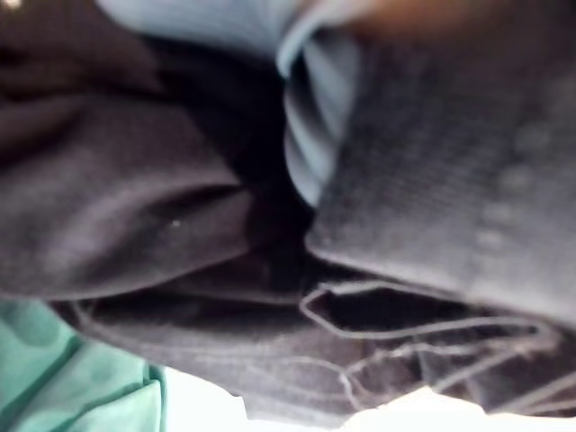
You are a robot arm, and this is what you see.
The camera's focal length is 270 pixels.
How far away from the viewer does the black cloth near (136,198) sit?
7.7 centimeters
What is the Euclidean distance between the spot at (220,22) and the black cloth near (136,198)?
5.0 centimeters
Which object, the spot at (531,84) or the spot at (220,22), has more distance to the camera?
the spot at (220,22)
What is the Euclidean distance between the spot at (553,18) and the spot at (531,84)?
0.9 centimeters
